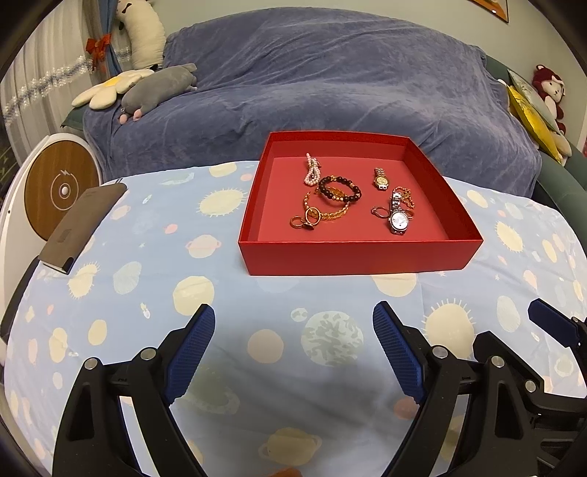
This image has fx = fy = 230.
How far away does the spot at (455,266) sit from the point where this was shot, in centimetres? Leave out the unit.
20.5
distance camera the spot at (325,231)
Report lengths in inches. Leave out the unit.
10.1
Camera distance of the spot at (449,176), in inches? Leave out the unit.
27.1
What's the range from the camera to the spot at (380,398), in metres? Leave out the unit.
0.140
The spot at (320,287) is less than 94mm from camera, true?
No
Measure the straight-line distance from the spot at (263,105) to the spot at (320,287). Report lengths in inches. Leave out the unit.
27.6
